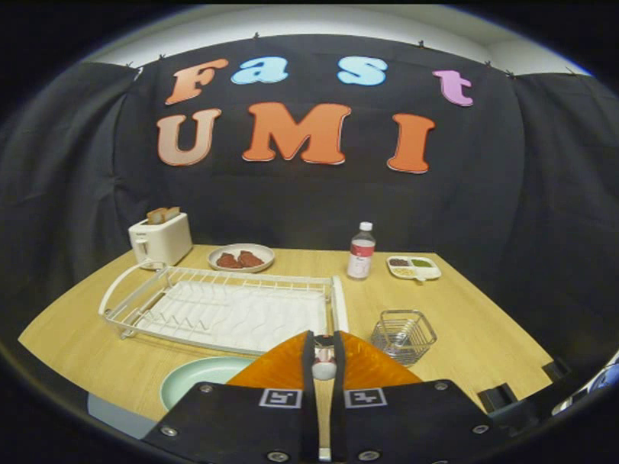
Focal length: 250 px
Pixel 333,64 closer than 30 cm to the lens? no
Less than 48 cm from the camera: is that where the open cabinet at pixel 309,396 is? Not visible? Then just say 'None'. None
Is it pixel 401,159 or the plate at pixel 195,375 that's closer to the camera? Not visible? Then just say 'None'. the plate at pixel 195,375
Pixel 133,356 is less than 50 cm from camera, true? yes
